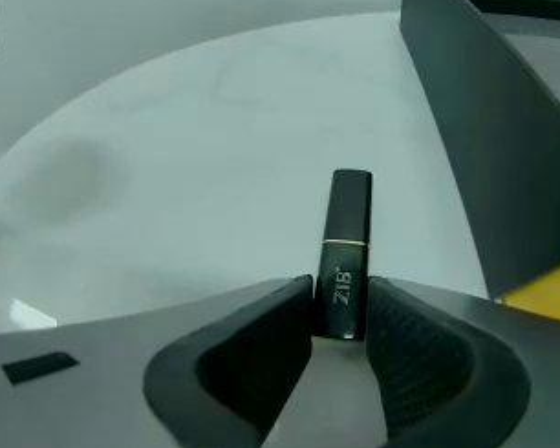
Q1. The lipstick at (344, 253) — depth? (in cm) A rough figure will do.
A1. 13

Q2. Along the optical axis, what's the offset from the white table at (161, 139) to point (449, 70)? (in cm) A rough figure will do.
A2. -8

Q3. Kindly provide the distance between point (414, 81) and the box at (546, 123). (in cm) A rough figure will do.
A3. 14

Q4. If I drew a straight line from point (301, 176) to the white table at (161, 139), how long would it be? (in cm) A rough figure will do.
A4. 11

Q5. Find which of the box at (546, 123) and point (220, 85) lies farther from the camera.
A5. point (220, 85)

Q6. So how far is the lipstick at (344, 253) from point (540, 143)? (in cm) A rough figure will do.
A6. 9

